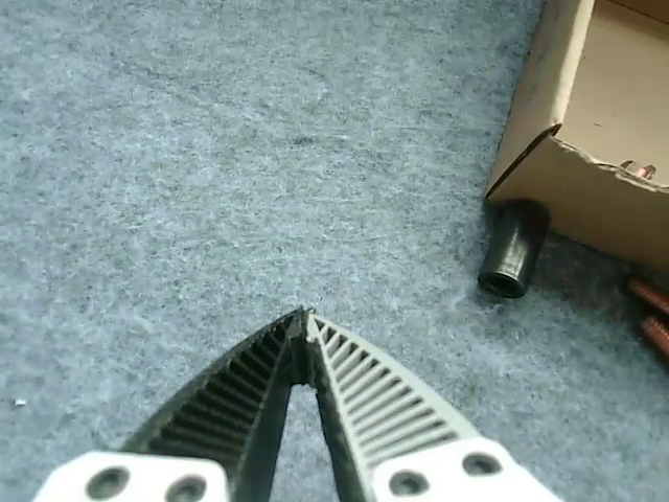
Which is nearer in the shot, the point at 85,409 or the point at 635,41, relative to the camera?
the point at 85,409

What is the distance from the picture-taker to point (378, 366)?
0.337 ft

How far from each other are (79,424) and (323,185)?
118 mm

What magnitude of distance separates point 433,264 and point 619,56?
6.01 inches

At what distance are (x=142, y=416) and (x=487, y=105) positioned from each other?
0.620 feet

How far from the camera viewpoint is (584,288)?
18.6cm

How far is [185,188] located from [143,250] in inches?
1.14

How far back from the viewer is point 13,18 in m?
0.206

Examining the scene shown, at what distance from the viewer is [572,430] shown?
16.5 cm

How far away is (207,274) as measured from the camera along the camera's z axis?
6.74 inches

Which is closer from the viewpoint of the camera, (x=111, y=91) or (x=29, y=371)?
(x=29, y=371)

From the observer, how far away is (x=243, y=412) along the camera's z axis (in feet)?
0.297

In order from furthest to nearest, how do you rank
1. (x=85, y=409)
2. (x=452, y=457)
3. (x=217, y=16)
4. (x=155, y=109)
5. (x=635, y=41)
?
(x=635, y=41), (x=217, y=16), (x=155, y=109), (x=85, y=409), (x=452, y=457)

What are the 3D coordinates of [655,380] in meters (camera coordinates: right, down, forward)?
(0.120, 0.048, 0.175)

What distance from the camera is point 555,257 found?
190mm

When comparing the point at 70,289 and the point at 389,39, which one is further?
the point at 389,39

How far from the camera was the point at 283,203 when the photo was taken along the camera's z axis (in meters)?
0.185

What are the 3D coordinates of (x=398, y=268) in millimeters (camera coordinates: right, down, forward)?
(25, 6, 180)

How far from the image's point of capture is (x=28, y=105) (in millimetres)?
190

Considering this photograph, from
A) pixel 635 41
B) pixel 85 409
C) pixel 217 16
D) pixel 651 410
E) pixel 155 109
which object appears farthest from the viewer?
pixel 635 41

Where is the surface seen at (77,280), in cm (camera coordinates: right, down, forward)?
(-8.9, 1.0, 16.5)

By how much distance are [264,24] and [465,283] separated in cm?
14.9

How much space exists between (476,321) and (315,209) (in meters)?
0.075
